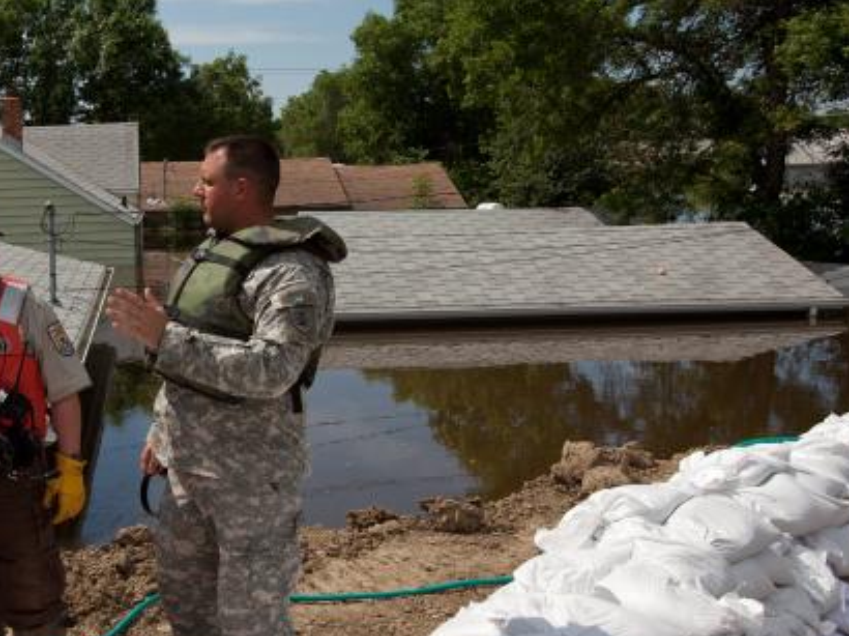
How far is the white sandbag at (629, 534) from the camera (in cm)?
340.0
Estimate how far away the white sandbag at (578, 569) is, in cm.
321.7
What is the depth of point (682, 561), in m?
3.125
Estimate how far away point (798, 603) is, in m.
3.328
